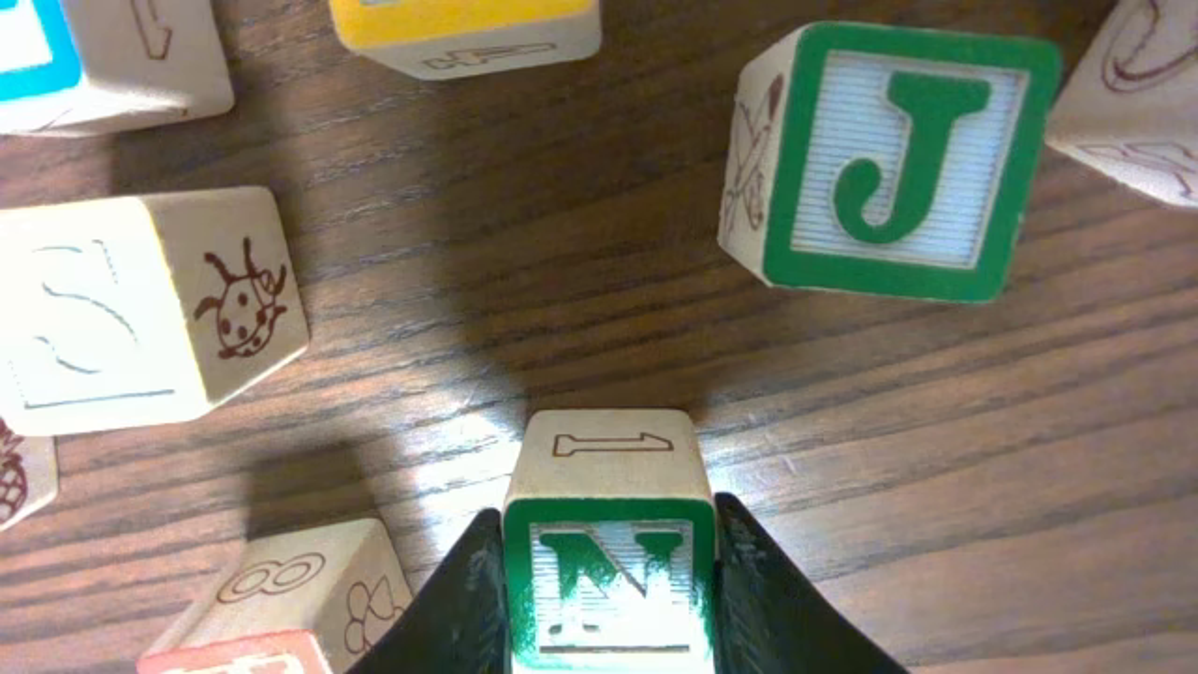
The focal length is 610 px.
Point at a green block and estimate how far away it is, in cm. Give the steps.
Pixel: (609, 558)
Edge pixels: (510, 585), (712, 585)
Size in the image = 712 - 510 = 202 px
Actual size: about 2.8 cm
Distance = focal length * actual size / size in the image = 610 * 2.8 / 202 = 8.5 cm
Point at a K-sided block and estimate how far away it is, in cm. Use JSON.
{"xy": [438, 38], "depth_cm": 6.9}
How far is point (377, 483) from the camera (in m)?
0.12
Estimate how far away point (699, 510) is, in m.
0.08
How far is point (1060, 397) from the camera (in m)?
0.11
